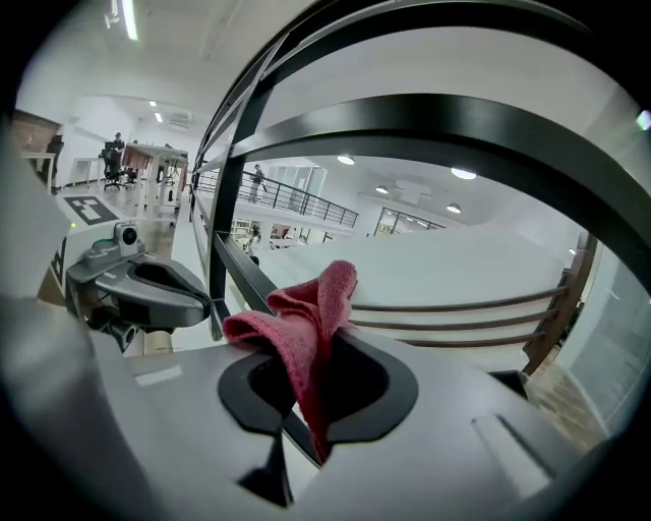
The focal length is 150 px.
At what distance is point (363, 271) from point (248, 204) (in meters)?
3.48

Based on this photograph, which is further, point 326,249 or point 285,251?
point 285,251

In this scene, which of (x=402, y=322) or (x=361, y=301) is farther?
(x=361, y=301)

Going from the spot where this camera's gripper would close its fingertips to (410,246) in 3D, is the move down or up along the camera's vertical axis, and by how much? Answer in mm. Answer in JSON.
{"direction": "up", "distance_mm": 122}

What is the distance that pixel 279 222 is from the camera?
14.957 ft

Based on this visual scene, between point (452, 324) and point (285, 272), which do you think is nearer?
point (452, 324)

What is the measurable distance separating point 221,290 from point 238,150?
0.31 meters

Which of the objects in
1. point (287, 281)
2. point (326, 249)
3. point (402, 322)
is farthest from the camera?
point (287, 281)

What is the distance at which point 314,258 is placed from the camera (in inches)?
79.39

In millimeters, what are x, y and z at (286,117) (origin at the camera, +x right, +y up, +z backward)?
(-985, 3558, -3115)

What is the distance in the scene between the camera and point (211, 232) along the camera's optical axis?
0.27 m

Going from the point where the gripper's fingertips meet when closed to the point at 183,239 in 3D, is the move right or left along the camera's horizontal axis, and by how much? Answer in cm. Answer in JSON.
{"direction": "left", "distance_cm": 91.9}

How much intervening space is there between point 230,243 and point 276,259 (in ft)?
8.25

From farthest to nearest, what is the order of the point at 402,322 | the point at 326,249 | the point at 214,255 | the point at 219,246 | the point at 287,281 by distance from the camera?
the point at 287,281 → the point at 326,249 → the point at 402,322 → the point at 214,255 → the point at 219,246

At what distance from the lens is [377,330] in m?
1.39

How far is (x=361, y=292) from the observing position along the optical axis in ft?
5.09

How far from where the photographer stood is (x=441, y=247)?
1.08 metres

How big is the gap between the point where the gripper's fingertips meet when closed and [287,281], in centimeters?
240.5

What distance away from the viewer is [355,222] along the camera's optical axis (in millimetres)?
7676

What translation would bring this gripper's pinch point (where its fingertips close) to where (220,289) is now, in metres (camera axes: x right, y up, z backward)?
(-0.243, -0.031, -0.215)

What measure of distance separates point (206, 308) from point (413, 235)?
4.776ft

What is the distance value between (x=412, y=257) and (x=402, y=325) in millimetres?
619

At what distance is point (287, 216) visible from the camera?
15.240ft

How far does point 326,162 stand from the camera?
16.326 ft

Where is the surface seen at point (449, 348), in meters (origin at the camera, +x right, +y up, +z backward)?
(1.035, -0.781, -0.938)

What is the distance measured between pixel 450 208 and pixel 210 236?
5.80 m

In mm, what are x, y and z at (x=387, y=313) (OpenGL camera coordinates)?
(599, -569, -1346)
